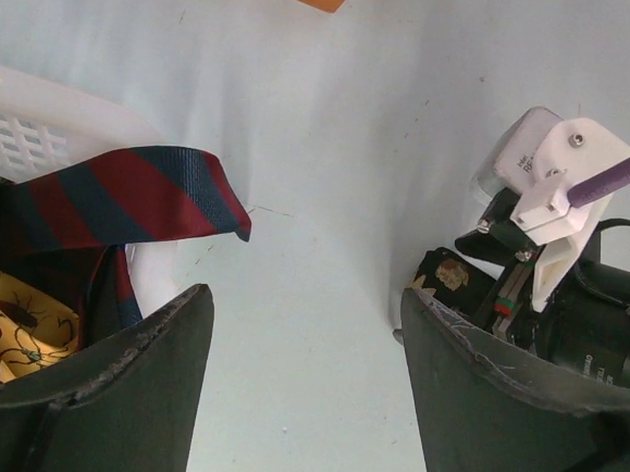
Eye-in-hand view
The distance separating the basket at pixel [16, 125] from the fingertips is 132 mm.
